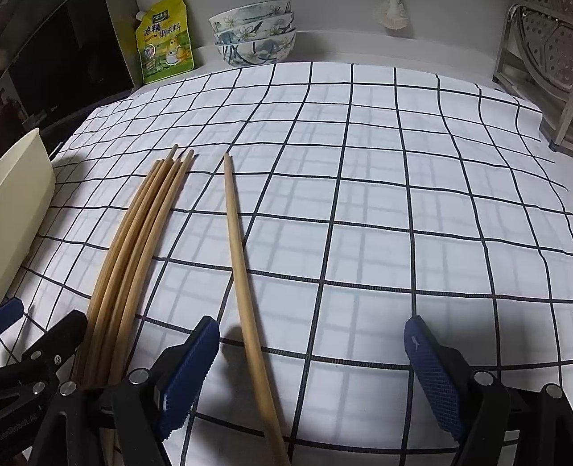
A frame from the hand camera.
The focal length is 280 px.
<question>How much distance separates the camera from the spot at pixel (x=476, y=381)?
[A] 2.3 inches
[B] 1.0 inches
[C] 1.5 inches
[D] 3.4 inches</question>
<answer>A</answer>
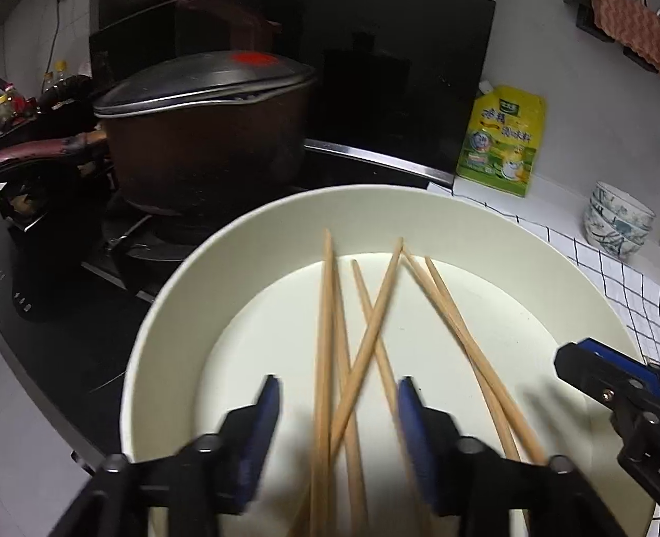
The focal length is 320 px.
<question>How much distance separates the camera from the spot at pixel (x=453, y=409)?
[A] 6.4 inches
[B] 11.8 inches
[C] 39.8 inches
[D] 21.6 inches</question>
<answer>A</answer>
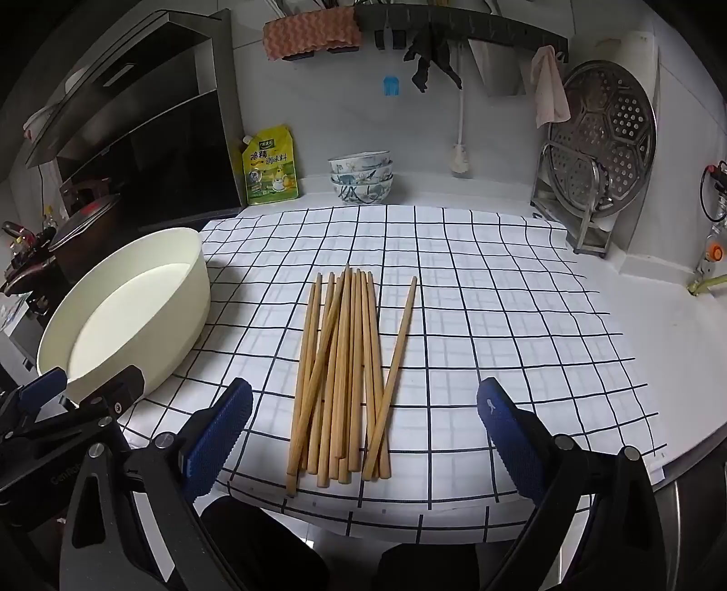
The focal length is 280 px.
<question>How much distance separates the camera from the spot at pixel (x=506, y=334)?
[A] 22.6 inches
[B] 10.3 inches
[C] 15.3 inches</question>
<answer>B</answer>
